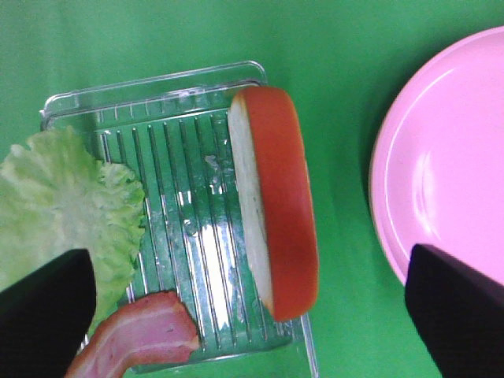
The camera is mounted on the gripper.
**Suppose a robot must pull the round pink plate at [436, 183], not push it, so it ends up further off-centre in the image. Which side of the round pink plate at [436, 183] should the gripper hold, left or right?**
right

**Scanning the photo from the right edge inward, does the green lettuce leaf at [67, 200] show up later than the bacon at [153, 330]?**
yes

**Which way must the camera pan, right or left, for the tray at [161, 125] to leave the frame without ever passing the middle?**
right

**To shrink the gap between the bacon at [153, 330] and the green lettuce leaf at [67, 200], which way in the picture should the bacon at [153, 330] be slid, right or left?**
left

